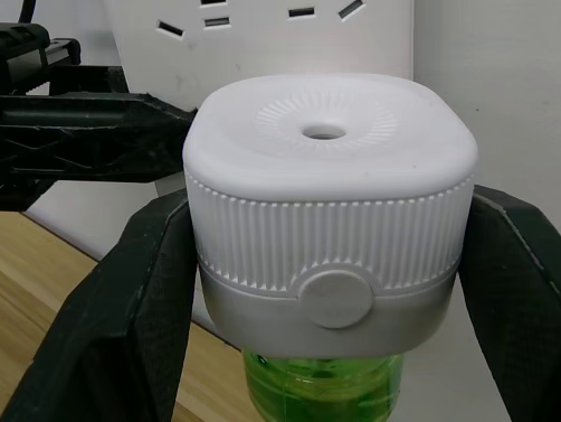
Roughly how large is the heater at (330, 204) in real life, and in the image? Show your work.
Physical size ≈ 6.4 cm
Endpoints: (330, 74), (330, 357)
Apparent size = 357 − 74 = 283 px
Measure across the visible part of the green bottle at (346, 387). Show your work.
Physical size ≈ 3.8 cm
Endpoints: (249, 386), (399, 389)
Apparent size = √((399 − 249)² + (389 − 386)²) = 150 px
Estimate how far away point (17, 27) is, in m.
0.154
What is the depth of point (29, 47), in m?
0.150
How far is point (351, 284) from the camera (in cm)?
7.4
